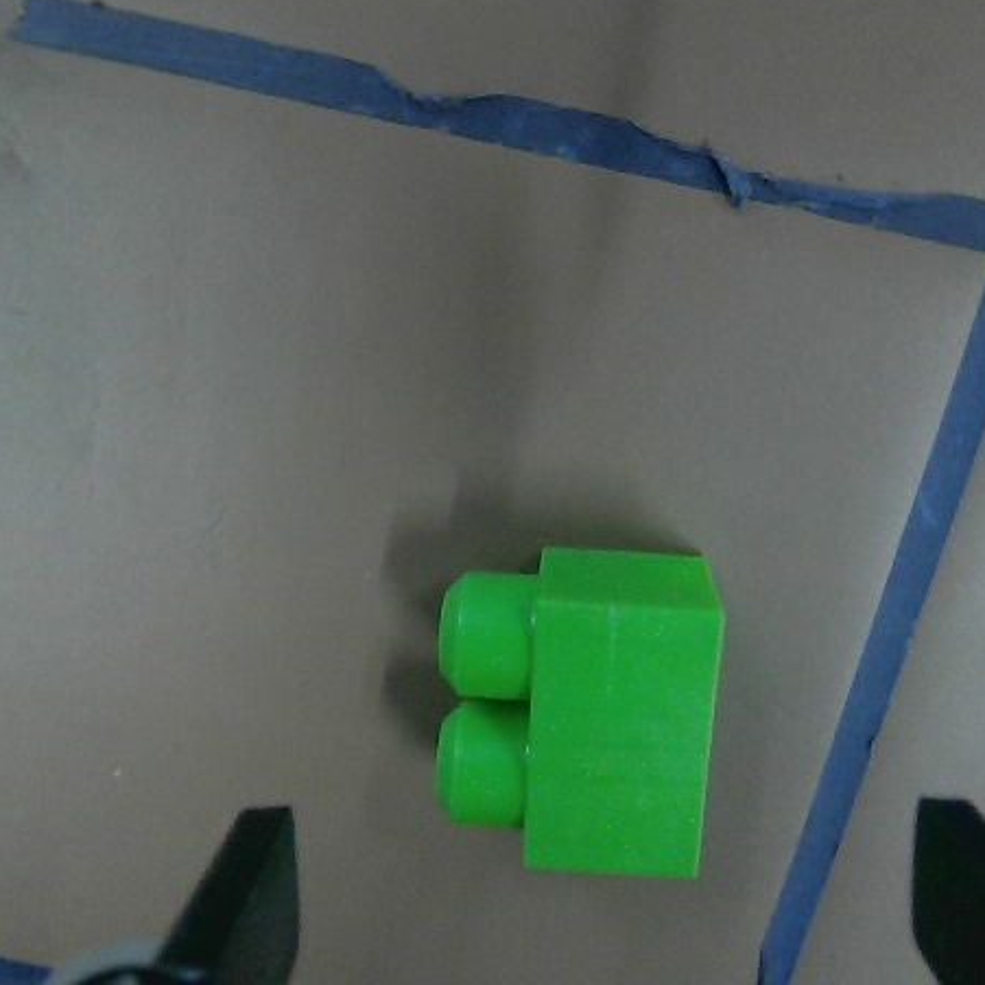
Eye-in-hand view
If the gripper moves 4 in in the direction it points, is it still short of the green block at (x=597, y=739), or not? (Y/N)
N.
